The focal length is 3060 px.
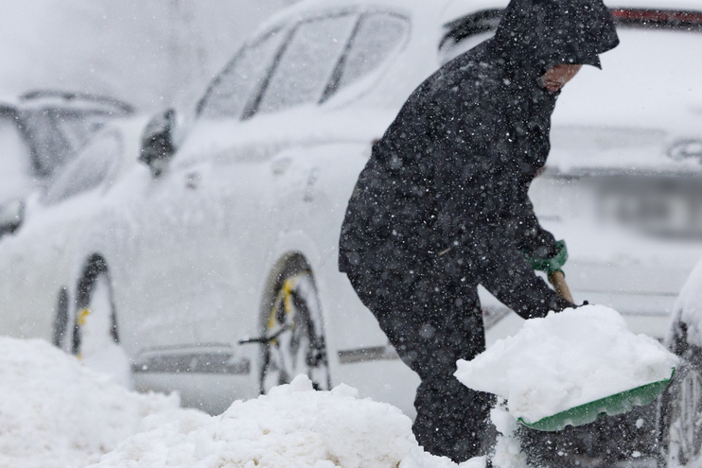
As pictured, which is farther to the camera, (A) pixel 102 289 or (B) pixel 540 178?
(A) pixel 102 289

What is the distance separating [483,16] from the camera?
1012cm

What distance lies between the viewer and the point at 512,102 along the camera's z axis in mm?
9104

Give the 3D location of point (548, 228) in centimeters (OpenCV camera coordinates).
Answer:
(61, -2, 942)

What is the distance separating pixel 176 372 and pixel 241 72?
138cm

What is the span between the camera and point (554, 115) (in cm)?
959

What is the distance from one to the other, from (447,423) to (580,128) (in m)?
1.01

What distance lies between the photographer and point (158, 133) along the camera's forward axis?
13958 millimetres

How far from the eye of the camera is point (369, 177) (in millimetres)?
9686

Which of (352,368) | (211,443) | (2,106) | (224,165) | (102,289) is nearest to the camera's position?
(211,443)

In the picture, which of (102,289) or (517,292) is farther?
(102,289)

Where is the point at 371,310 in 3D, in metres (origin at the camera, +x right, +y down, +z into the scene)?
(0.07, 0.25, 9.83)

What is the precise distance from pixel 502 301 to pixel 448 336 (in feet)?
1.93

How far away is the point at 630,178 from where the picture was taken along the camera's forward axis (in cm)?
941

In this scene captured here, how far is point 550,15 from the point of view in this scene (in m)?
8.94

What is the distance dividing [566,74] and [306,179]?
6.87 feet

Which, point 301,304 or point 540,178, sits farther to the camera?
point 301,304

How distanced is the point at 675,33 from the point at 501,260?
1.44 metres

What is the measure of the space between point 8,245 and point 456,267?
30.7 ft

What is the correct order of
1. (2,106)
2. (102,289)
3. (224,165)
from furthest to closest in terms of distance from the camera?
(2,106), (102,289), (224,165)

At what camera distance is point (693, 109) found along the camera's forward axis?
9622 millimetres

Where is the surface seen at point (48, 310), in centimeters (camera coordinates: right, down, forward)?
(-169, 43, 1708)

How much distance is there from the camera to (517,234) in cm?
907
